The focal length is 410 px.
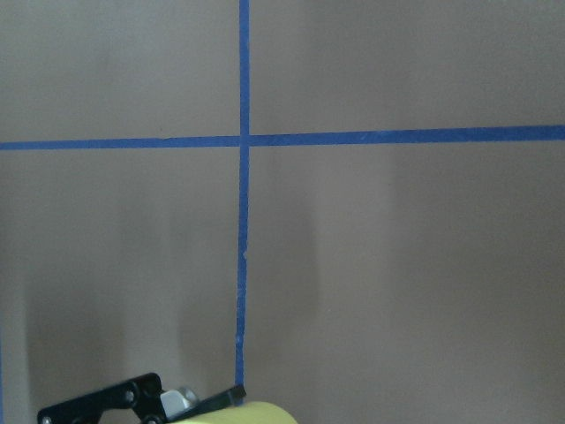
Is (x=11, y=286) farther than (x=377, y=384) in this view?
Yes

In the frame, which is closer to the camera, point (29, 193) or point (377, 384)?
point (377, 384)

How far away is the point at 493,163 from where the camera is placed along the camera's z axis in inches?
11.07

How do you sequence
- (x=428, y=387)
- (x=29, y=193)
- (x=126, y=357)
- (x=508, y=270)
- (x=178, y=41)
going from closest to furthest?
(x=508, y=270), (x=428, y=387), (x=178, y=41), (x=126, y=357), (x=29, y=193)

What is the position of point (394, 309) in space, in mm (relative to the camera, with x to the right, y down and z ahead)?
(87, 77, 318)

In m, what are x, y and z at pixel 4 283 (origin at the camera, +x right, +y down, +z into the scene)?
(-0.379, 0.100, 0.553)

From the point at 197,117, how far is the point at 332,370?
0.858 feet

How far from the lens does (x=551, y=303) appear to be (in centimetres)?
27.1

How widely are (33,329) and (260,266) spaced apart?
0.362m

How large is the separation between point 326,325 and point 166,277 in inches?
6.97

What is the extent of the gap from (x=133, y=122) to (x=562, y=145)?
38.0cm

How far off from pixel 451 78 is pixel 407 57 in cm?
3.6

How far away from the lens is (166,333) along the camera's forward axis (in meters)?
0.426

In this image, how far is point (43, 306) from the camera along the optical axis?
518 mm

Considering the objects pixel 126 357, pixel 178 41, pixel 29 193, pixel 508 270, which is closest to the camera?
pixel 508 270

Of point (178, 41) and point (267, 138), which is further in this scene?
point (178, 41)

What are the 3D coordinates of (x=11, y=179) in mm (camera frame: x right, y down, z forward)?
(-354, -40, 531)

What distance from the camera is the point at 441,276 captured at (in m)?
0.301

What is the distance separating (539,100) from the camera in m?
0.267

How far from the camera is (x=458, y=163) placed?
0.955ft

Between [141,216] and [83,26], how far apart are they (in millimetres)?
225

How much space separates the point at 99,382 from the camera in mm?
478

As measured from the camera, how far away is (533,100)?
0.880 feet
